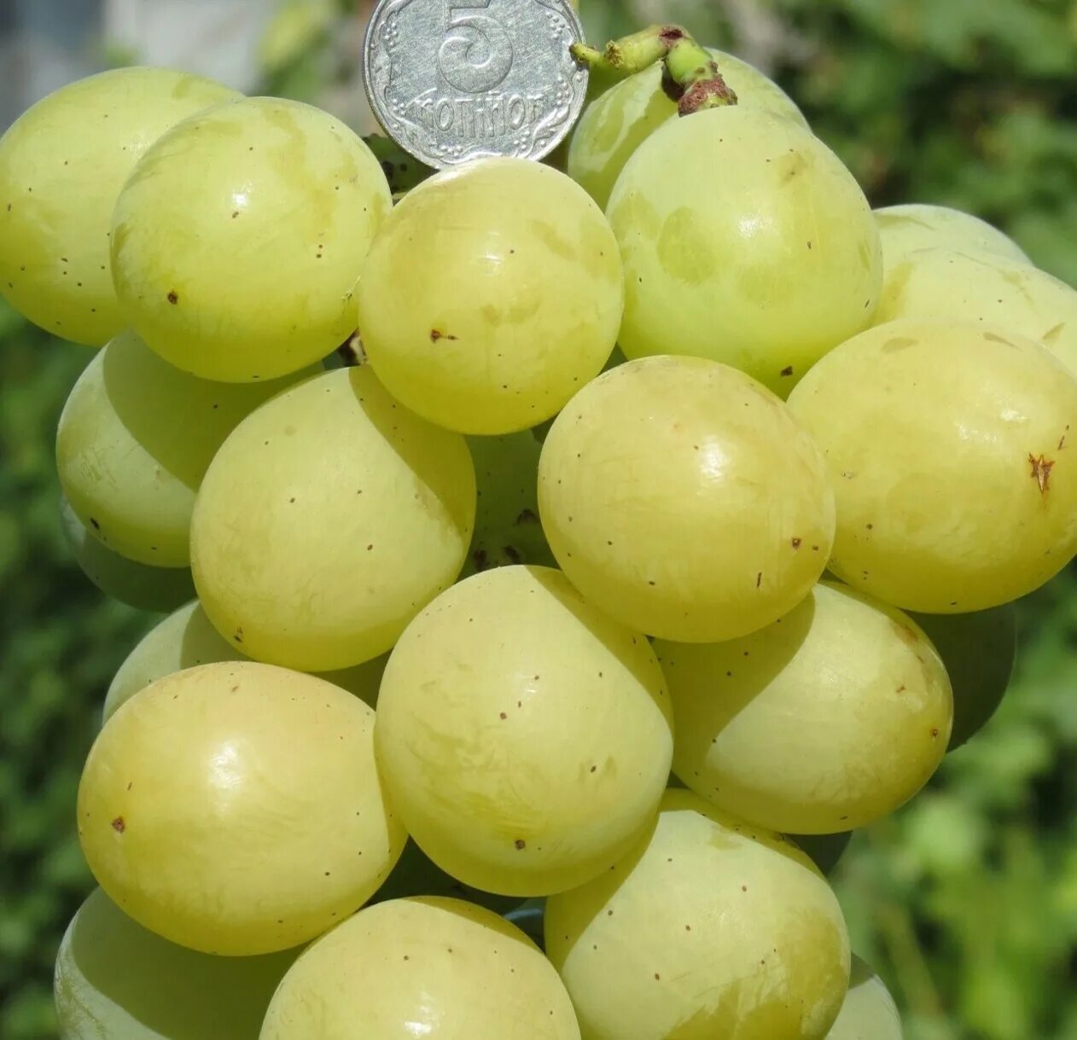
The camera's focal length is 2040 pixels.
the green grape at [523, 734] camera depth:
20 centimetres
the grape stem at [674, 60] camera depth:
23 centimetres
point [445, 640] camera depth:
20 centimetres
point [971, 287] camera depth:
22 centimetres
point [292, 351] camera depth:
22 centimetres
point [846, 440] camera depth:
21 centimetres
